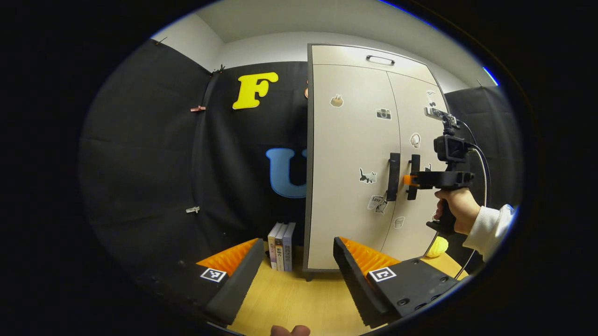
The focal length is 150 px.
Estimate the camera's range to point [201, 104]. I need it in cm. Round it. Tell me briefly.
In camera coordinates, point [201, 104] has a depth of 76 cm.
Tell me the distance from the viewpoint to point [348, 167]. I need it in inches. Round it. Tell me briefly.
Measured from the camera, point [348, 167] is 15 in away.
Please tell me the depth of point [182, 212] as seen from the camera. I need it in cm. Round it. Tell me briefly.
From the viewpoint of this photo, point [182, 212] is 66 cm away.
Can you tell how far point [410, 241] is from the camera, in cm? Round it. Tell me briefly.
Measured from the camera, point [410, 241] is 37 cm away.
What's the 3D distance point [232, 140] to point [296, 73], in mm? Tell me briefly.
The estimated distance from point [296, 73] to point [232, 140] is 651 mm.
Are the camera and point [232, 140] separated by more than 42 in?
no
